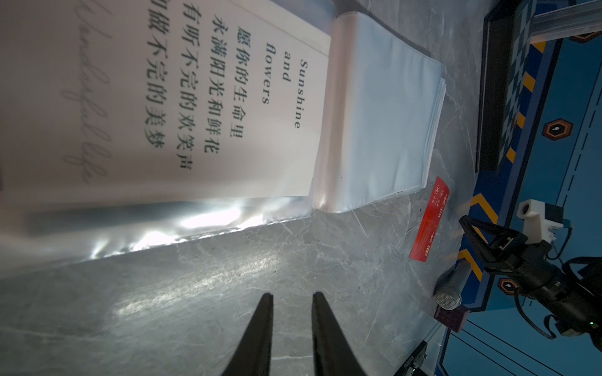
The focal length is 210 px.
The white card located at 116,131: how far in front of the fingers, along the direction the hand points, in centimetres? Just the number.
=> 2.4
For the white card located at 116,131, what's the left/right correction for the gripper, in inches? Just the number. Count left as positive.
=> 2.9
